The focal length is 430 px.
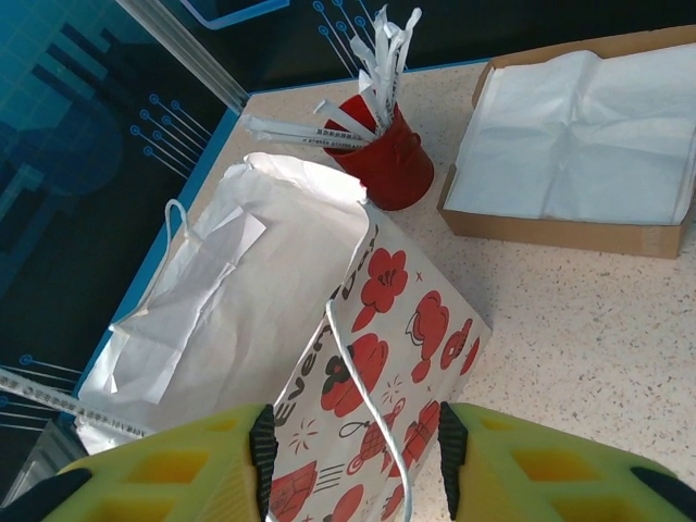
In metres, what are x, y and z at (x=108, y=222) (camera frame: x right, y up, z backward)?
(-0.450, 0.080, -0.787)

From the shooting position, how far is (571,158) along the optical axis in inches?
15.69

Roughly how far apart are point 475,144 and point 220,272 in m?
0.31

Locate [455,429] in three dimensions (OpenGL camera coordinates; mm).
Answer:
(20, -31, -80)

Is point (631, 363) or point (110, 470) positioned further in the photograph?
point (631, 363)

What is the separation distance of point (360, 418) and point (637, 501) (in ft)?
0.76

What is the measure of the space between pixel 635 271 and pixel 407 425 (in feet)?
0.79

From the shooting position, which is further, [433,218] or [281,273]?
[433,218]

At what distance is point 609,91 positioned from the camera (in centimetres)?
41.2

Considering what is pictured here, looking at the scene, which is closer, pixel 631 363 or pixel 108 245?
pixel 631 363

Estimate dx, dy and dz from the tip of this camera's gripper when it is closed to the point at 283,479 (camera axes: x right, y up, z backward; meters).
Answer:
(-0.038, -0.085, -0.143)

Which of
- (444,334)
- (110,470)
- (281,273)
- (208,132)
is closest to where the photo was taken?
(110,470)

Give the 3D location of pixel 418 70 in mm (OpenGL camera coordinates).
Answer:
(107, 305, -662)

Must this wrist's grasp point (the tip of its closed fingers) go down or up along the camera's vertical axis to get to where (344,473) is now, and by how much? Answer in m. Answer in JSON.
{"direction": "down", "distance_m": 0.105}

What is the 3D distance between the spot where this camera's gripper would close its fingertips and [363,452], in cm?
22.5

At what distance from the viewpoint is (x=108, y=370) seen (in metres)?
0.27

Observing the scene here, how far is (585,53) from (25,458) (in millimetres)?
1031

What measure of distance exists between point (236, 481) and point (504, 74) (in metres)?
0.53

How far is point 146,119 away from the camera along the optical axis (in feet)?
2.65

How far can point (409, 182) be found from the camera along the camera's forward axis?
0.51m

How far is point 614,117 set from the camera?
0.40 m

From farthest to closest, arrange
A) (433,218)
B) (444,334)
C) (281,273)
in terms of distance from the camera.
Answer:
1. (433,218)
2. (281,273)
3. (444,334)

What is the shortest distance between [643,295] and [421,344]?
21.0 centimetres

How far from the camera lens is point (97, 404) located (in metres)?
0.27

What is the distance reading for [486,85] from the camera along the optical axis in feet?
1.62

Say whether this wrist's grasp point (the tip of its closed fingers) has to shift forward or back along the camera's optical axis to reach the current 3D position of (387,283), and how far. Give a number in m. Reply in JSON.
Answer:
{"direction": "forward", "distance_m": 0.161}

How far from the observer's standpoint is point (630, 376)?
1.115 feet
